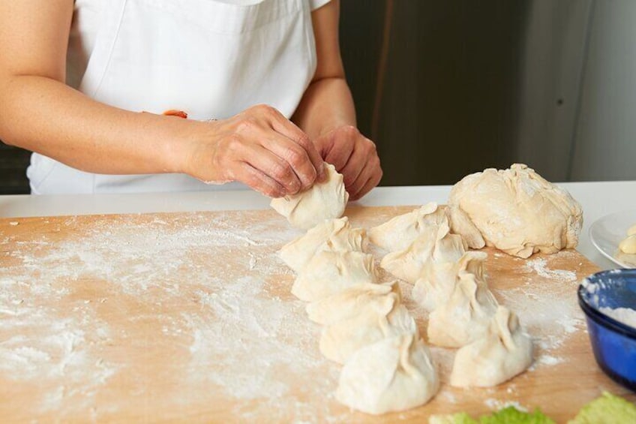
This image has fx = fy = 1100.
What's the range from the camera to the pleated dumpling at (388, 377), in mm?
The depth is 987mm.
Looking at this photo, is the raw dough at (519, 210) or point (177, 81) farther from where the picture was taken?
Point (177, 81), it's more distant.
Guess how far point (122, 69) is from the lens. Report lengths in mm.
Roughly 1503mm from the viewpoint.
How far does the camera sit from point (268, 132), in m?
1.269m or so.
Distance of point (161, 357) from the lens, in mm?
Its depth is about 1058mm.
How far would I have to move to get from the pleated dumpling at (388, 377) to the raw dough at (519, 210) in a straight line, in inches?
My estimate is 14.9in.
